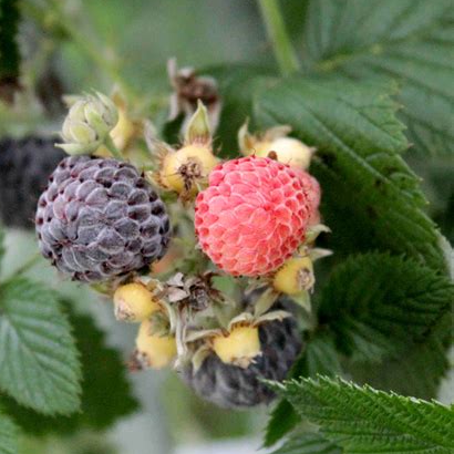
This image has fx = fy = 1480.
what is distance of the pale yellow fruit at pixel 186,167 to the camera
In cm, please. 17
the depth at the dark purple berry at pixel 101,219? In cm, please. 16
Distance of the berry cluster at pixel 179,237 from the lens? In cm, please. 18
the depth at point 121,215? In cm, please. 16
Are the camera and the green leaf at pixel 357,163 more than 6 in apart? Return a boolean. True
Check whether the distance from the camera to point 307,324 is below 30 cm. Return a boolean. True
